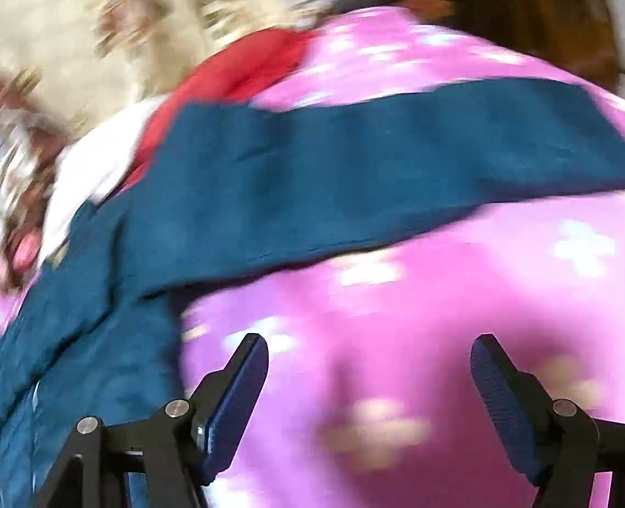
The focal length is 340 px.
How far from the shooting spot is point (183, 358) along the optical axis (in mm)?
220

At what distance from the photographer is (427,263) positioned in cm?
18.5

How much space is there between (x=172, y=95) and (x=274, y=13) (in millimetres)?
352

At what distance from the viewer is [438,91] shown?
9.86 inches

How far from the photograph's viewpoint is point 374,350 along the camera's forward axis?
168 mm

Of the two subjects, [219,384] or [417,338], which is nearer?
[219,384]

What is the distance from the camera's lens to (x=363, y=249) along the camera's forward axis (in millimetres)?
212

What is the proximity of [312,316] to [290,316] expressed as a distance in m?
0.01

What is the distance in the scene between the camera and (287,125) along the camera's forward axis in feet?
0.96

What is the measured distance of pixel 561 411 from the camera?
0.06 metres

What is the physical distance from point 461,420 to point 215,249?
0.19m

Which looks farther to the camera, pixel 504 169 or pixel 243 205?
pixel 243 205

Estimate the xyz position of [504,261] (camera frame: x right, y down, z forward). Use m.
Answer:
(0.103, 0.005, 0.162)

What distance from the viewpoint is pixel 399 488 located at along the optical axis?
0.394ft

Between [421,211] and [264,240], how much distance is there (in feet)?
0.35

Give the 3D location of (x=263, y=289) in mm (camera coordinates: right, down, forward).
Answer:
(-34, 24, 228)

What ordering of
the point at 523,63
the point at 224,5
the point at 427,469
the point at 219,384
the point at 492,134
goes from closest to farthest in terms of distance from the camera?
the point at 219,384
the point at 427,469
the point at 492,134
the point at 523,63
the point at 224,5

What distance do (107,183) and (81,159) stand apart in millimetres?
127

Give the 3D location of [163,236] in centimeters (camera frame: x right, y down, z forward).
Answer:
(-12.1, -1.4, 25.3)

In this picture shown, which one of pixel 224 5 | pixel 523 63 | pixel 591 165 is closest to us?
pixel 591 165

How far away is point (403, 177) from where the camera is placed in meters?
0.22

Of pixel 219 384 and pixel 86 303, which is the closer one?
pixel 219 384

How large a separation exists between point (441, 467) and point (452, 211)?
0.469 feet
